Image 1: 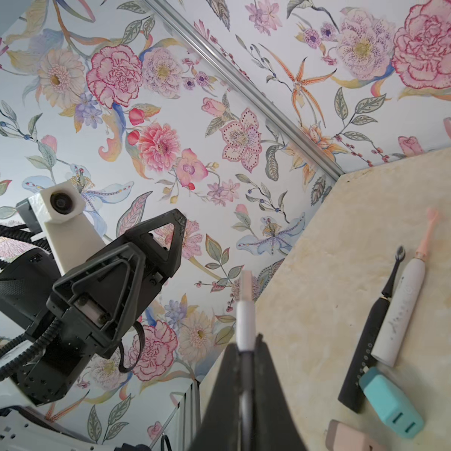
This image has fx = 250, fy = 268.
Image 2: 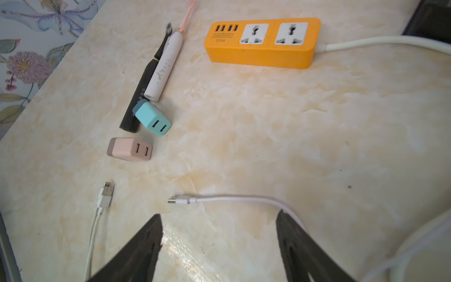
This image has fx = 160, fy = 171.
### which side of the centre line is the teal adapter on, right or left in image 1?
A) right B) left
A) right

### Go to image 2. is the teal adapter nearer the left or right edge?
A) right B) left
B) left

